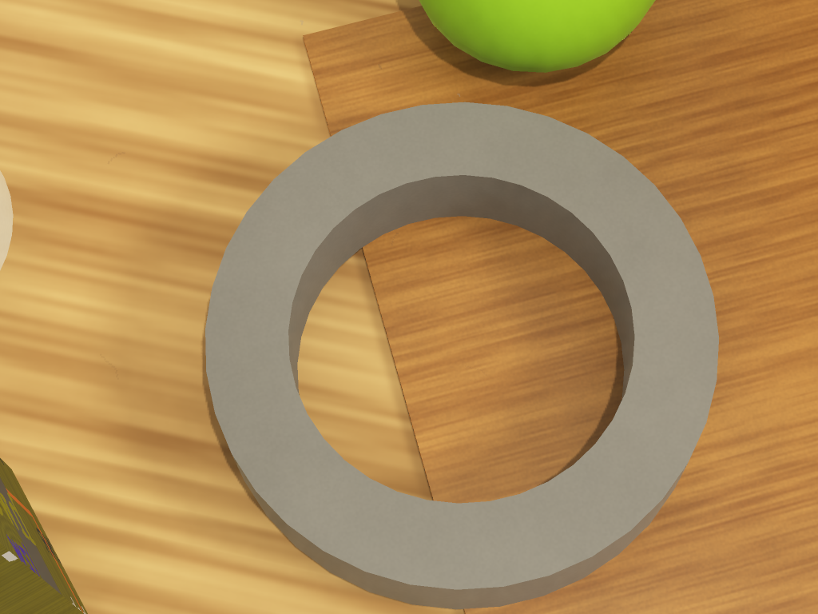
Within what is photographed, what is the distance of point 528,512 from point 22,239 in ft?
0.469

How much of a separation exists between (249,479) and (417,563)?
1.58 inches

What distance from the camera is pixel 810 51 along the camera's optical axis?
422 mm

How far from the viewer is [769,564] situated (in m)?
0.380

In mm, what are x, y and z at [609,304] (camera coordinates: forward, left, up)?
(398, -47, 1)

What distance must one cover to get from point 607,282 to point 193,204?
0.103 metres

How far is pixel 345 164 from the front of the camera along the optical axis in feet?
1.274

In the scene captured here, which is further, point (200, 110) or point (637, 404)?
point (200, 110)

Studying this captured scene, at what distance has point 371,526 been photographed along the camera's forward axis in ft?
1.181

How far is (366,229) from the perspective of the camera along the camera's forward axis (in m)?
0.399

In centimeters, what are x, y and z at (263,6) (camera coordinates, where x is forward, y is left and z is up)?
(43.3, 3.7, 7.6)

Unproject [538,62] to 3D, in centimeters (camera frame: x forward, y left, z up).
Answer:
(39.4, -3.0, 5.6)

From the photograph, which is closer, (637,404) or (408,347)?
(637,404)

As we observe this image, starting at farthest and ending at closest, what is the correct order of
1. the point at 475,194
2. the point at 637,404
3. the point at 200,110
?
the point at 200,110 → the point at 475,194 → the point at 637,404

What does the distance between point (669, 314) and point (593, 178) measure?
36 mm

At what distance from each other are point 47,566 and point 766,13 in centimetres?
22.0

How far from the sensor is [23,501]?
1.243 ft

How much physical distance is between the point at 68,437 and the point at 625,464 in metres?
0.129

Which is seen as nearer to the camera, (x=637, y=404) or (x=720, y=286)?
(x=637, y=404)

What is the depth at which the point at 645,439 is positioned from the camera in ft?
1.198

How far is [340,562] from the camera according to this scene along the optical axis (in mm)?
361

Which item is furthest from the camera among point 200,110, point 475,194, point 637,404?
point 200,110

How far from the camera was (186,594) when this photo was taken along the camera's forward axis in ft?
1.256
